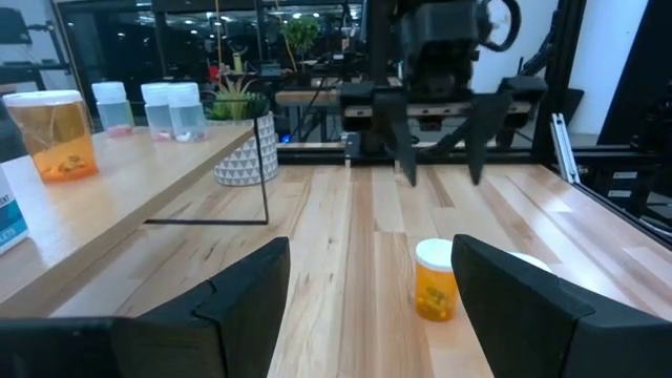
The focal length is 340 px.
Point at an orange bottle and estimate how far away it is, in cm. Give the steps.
Location: (47, 113)
Opposite edges: (40, 91), (65, 180)
Size in pixels = √((65 - 40)² + (180 - 91)²) = 92 px
True size ≈ 6.8 cm
Depth = focal length × true size / size in pixels = 340 × 6.8 / 92 = 25.1 cm
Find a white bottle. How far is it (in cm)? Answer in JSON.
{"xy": [13, 222], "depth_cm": 17.5}
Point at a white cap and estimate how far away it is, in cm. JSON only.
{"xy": [108, 90], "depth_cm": 38.0}
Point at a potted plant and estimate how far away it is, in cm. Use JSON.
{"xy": [242, 105], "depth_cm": 61.7}
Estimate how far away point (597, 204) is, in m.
0.54
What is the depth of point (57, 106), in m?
0.25
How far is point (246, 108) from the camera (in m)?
0.62
